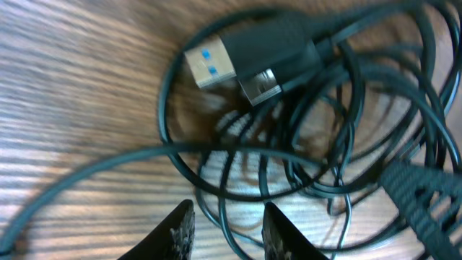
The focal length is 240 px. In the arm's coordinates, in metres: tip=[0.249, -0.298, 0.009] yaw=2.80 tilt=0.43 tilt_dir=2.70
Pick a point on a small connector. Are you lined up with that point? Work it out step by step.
Small connector: at (207, 58)
Spot straight below the gripper: (213, 185)
Error right in the picture ≈ -0.001 m
Error up in the picture ≈ 0.058 m
Picture right, in the arm's axes = (cos(yaw), sin(yaw)) = (cos(2.80), sin(2.80)) = (-0.942, 0.335)
Picture up, in the arm's axes = (-sin(yaw), cos(yaw)) = (-0.335, -0.942)
Move = error right × picture right + error up × picture up = -0.001 × (-0.942, 0.335) + 0.058 × (-0.335, -0.942) = (-0.018, -0.055) m
New position = tip + move = (0.249, -0.298) + (-0.018, -0.055) = (0.231, -0.353) m
Distance to move = √((-0.018)² + (-0.055)²) = 0.058 m
Lined up (within 0.02 m)? 0.058 ≥ 0.02, so no
